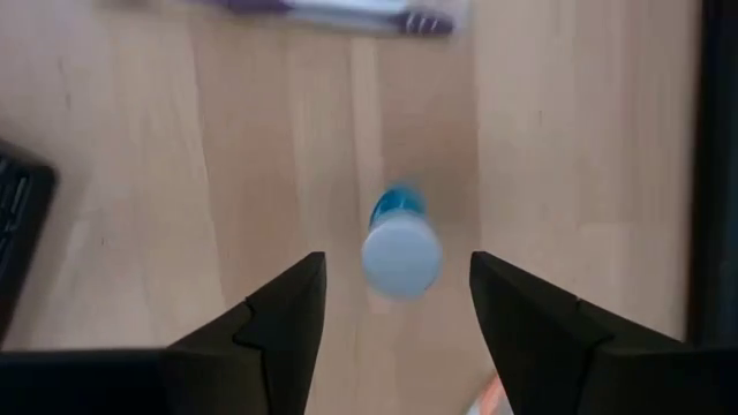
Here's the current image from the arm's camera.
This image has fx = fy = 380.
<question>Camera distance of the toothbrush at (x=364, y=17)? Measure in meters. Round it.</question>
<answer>0.18m</answer>
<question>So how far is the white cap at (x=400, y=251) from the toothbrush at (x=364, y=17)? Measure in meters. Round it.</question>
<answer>0.12m</answer>
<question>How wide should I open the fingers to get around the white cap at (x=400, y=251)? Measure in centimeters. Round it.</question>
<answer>2cm</answer>
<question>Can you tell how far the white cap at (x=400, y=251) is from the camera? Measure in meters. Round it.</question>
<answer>0.10m</answer>
